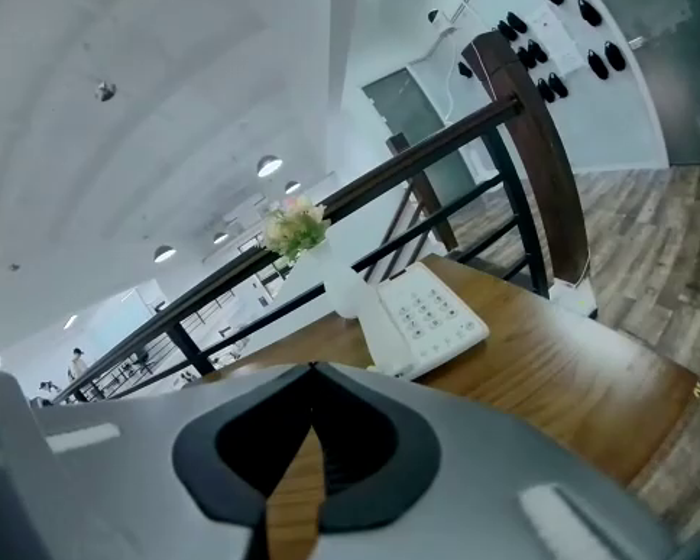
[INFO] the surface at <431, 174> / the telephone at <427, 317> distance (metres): 3.85
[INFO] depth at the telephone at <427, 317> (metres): 0.42
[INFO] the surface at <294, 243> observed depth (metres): 0.54
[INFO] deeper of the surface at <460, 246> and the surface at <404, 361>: surface at <460, 246>
